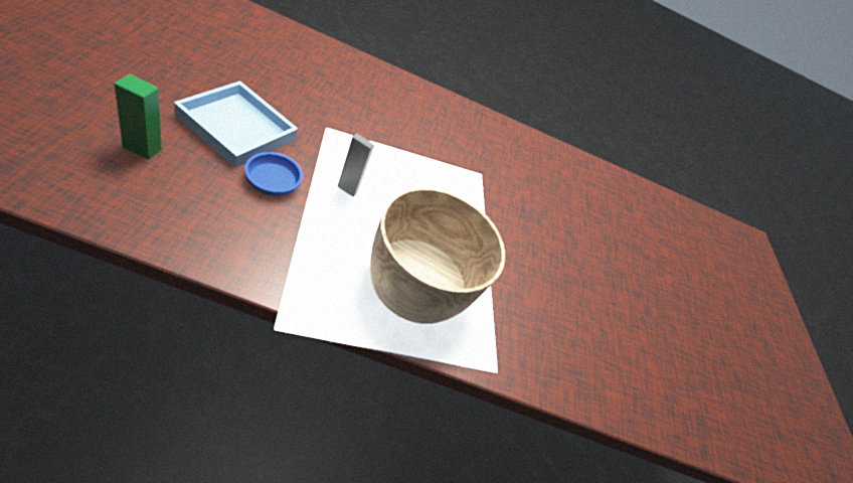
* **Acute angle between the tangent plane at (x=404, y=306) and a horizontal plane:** 80°
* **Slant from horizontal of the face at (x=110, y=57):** 0°
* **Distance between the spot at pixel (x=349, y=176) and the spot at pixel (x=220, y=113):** 208 mm
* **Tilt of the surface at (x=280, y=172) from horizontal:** 0°
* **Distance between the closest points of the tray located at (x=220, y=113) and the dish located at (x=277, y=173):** 6 mm
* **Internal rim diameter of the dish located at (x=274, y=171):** 65 mm
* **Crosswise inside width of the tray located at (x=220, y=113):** 96 mm
